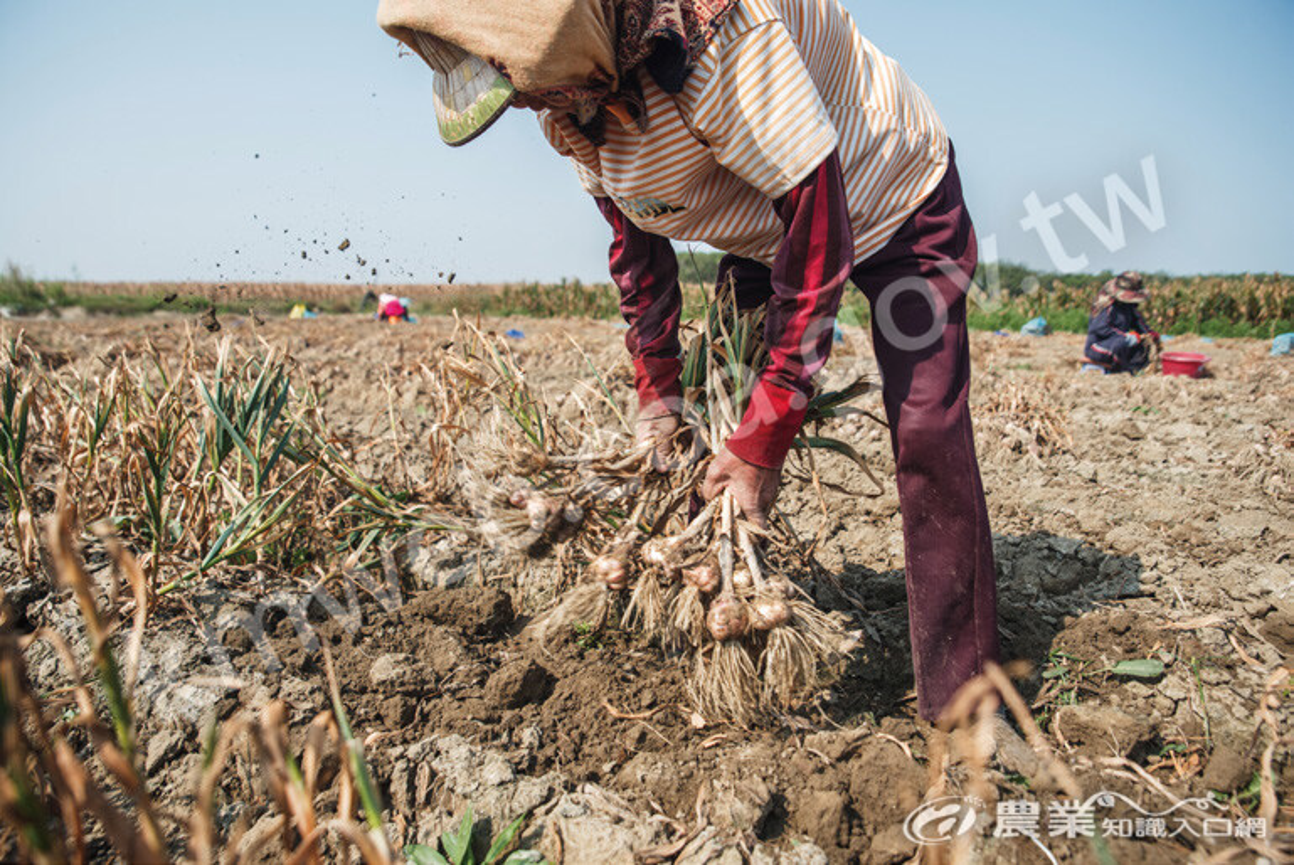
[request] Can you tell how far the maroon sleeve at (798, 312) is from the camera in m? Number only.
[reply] 1.10
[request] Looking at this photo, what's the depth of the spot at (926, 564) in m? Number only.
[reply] 1.21
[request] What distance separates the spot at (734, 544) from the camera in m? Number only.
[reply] 1.21
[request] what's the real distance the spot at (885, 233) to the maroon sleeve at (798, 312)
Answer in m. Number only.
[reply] 0.21
